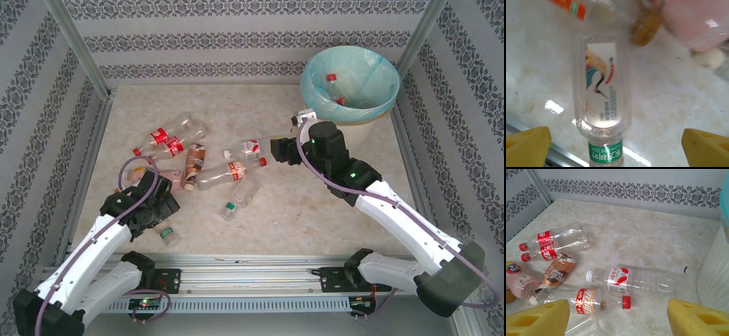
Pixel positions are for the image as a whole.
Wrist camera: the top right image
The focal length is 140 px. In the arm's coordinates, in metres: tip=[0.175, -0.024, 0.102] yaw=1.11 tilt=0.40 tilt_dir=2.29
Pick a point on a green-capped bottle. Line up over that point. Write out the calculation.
Green-capped bottle: pixel (601, 100)
Where the gripper would land: (610, 118)
Error right in the picture ≈ -0.008 m
Error up in the picture ≈ 0.016 m
Picture right, in the arm's axes = (cos(yaw), sin(yaw)) = (cos(1.11), sin(1.11)) = (0.445, 0.896)
Picture up, in the arm's axes = (-sin(yaw), cos(yaw)) = (-0.896, 0.445)
Move = error right * picture right + error up * picture up = -0.008 * (0.445, 0.896) + 0.016 * (-0.896, 0.445) = (-0.018, 0.000) m
Goal = tip + move = (0.175, -0.024) + (-0.018, 0.000) = (0.157, -0.024) m
Distance to move = sqrt((-0.018)^2 + 0.000^2) = 0.018 m
Lined up before moving (within 0.02 m)? 0.018 < 0.02, so yes
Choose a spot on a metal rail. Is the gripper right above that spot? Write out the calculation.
Metal rail: pixel (558, 152)
Where the gripper would land: (610, 118)
Error right in the picture ≈ -0.064 m
Error up in the picture ≈ -0.066 m
Picture right, in the arm's axes = (cos(yaw), sin(yaw)) = (cos(1.11), sin(1.11)) = (0.445, 0.896)
Picture up, in the arm's axes = (-sin(yaw), cos(yaw)) = (-0.896, 0.445)
Move = error right * picture right + error up * picture up = -0.064 * (0.445, 0.896) + (-0.066) * (-0.896, 0.445) = (0.031, -0.087) m
Goal = tip + move = (0.175, -0.024) + (0.031, -0.087) = (0.206, -0.111) m
Distance to move = sqrt(0.031^2 + (-0.087)^2) = 0.092 m
Lined up (within 0.02 m)? 0.092 >= 0.02, so no
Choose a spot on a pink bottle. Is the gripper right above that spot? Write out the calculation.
Pink bottle: pixel (697, 20)
Where the gripper would land: (610, 118)
Error right in the picture ≈ 0.086 m
Error up in the picture ≈ 0.093 m
Picture right, in the arm's axes = (cos(yaw), sin(yaw)) = (cos(1.11), sin(1.11)) = (0.445, 0.896)
Picture up, in the arm's axes = (-sin(yaw), cos(yaw)) = (-0.896, 0.445)
Move = error right * picture right + error up * picture up = 0.086 * (0.445, 0.896) + 0.093 * (-0.896, 0.445) = (-0.045, 0.118) m
Goal = tip + move = (0.175, -0.024) + (-0.045, 0.118) = (0.130, 0.094) m
Distance to move = sqrt((-0.045)^2 + 0.118^2) = 0.126 m
Lined up (within 0.02 m)? 0.126 >= 0.02, so no
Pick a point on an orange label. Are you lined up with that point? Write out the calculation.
Orange label: pixel (572, 7)
Where the gripper would land: (610, 118)
Error right in the picture ≈ -0.034 m
Error up in the picture ≈ 0.104 m
Picture right, in the arm's axes = (cos(yaw), sin(yaw)) = (cos(1.11), sin(1.11)) = (0.445, 0.896)
Picture up, in the arm's axes = (-sin(yaw), cos(yaw)) = (-0.896, 0.445)
Move = error right * picture right + error up * picture up = -0.034 * (0.445, 0.896) + 0.104 * (-0.896, 0.445) = (-0.108, 0.016) m
Goal = tip + move = (0.175, -0.024) + (-0.108, 0.016) = (0.067, -0.008) m
Distance to move = sqrt((-0.108)^2 + 0.016^2) = 0.109 m
Lined up (within 0.02 m)? 0.109 >= 0.02, so no
